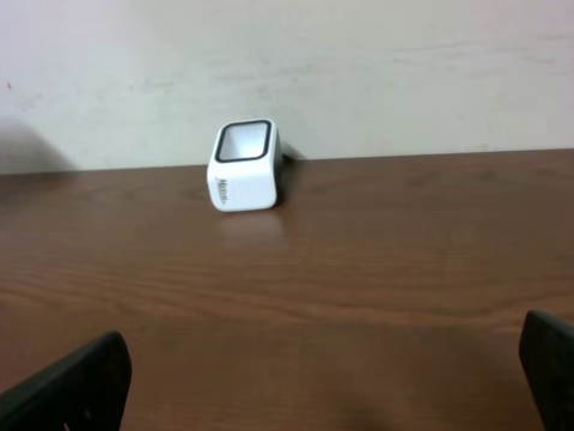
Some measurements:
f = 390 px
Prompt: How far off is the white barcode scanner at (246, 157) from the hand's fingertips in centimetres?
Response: 42.9

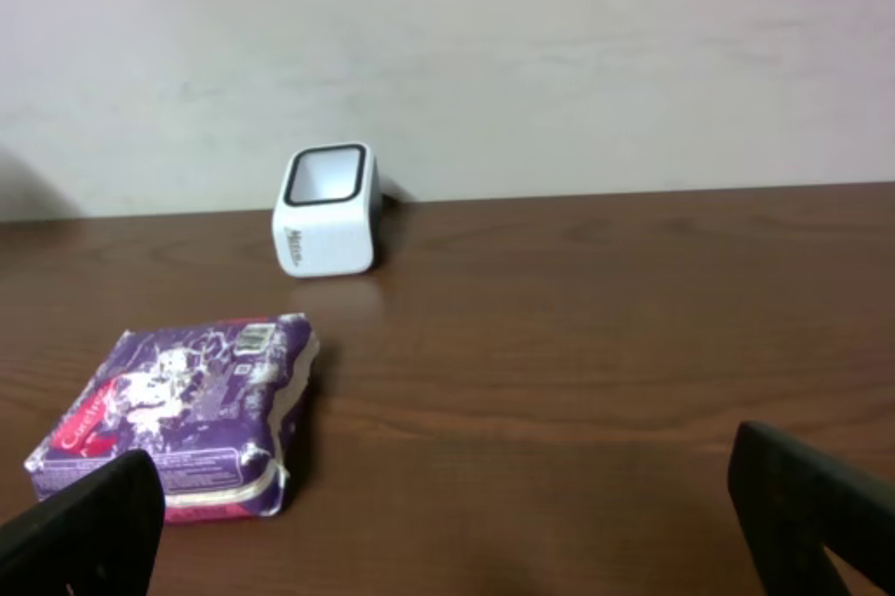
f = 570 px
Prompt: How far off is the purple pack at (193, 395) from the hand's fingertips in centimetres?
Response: 24.2

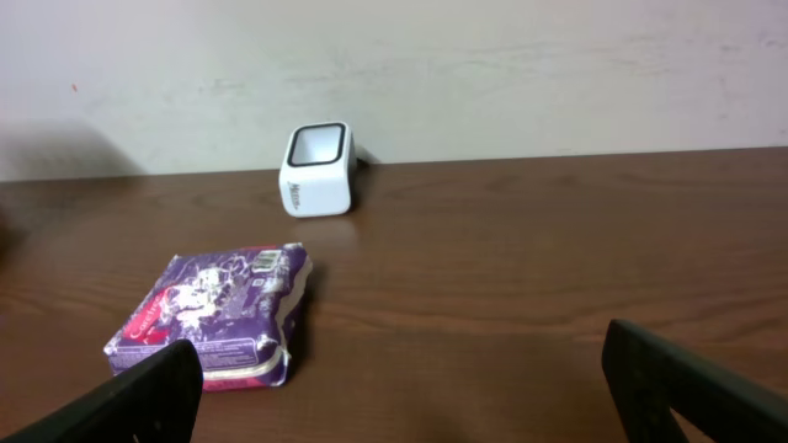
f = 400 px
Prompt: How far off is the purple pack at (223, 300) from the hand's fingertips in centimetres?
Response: 24.2

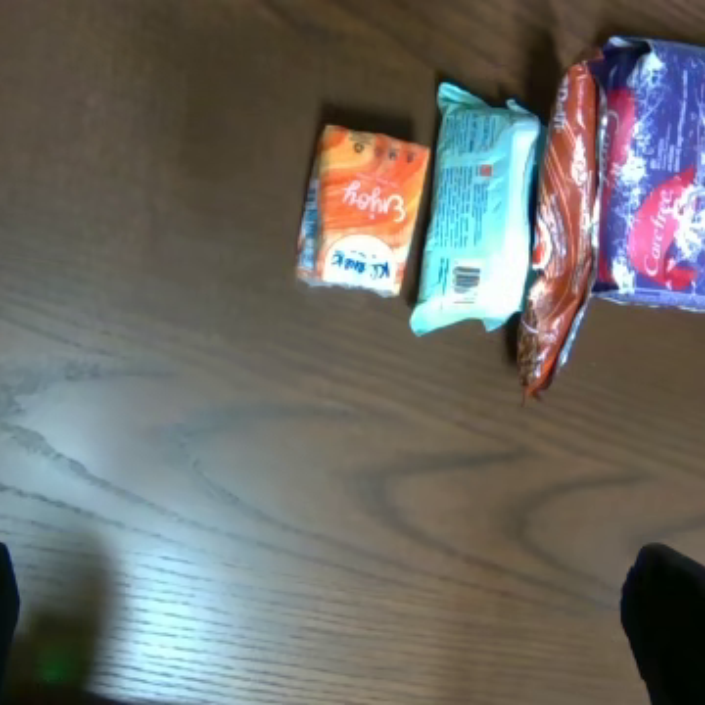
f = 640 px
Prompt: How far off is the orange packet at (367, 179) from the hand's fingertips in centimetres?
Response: 23.9

